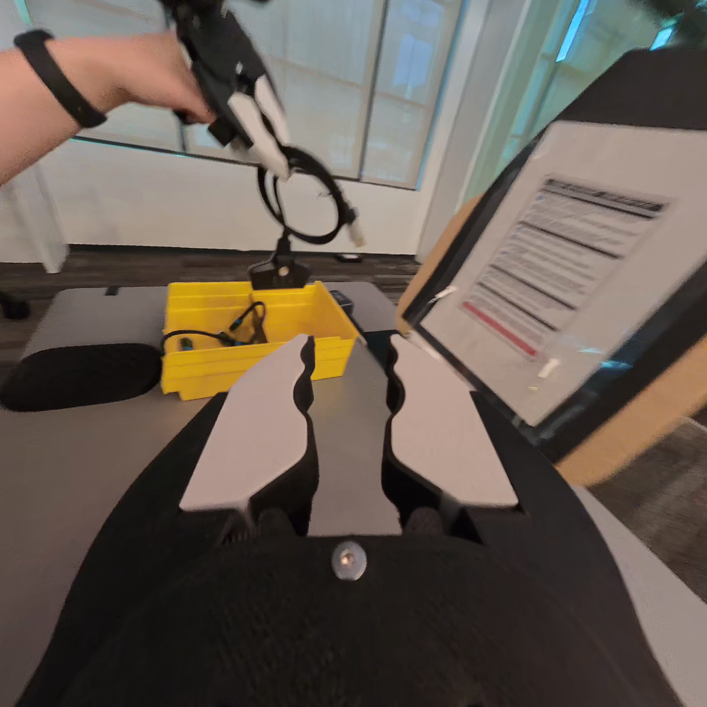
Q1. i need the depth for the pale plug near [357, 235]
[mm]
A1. Around 399 mm.

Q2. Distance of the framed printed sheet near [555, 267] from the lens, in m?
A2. Roughly 0.323 m.

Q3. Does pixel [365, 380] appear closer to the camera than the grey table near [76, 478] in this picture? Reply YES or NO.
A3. NO

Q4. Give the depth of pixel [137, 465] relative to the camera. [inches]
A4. 14.3 in from the camera.

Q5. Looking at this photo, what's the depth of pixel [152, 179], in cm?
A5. Roughly 227.1 cm.

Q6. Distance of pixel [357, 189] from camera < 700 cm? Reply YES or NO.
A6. YES

